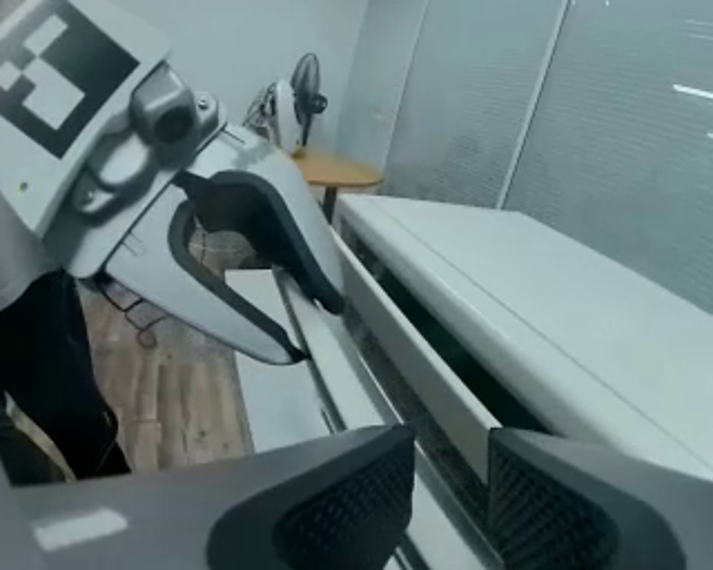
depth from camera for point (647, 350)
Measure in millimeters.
139 millimeters
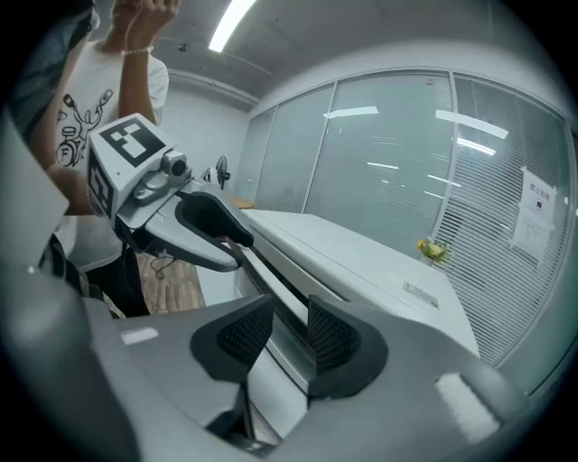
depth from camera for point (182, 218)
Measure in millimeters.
117 millimeters
